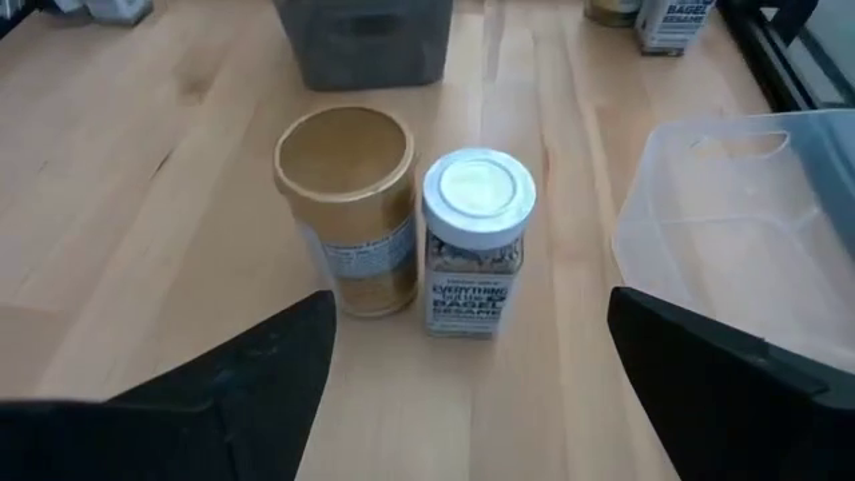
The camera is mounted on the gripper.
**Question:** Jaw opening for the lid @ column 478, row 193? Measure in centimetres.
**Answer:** Somewhere near 4.3 cm.

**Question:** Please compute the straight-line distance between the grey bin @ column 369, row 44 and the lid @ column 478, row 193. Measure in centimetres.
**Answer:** Somewhere around 22.0 cm.

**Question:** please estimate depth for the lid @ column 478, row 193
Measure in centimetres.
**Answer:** About 17.0 cm from the camera.

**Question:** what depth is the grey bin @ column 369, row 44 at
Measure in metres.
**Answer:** Roughly 0.334 m.

